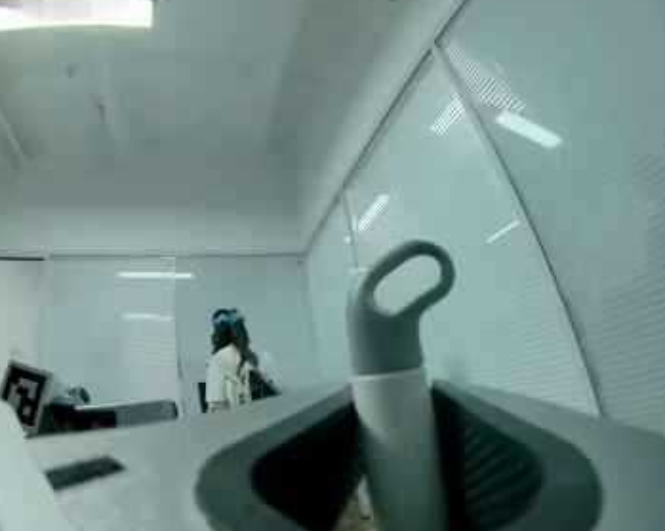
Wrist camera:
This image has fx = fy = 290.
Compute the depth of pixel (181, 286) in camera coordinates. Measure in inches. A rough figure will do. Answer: ~97 in
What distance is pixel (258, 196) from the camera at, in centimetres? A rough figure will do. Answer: ~299 cm
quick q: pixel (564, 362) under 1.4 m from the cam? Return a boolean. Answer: true
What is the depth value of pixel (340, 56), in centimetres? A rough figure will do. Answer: ~199 cm
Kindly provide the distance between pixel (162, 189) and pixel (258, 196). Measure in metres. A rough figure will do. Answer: ~0.94 m
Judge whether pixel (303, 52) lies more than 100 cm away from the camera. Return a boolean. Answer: true
